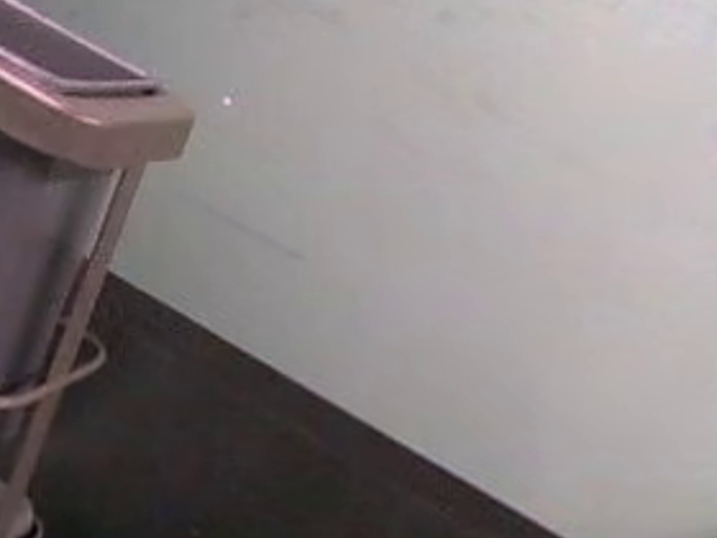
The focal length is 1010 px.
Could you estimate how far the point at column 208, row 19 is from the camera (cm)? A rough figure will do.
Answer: 81 cm.
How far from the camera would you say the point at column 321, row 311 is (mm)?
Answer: 831 mm.
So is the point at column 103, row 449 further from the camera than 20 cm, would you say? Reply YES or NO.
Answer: YES.
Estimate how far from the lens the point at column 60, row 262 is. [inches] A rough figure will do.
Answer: 11 in.
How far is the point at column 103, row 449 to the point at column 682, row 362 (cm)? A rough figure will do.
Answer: 50 cm.
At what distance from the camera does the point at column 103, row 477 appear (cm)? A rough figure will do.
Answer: 38 cm.
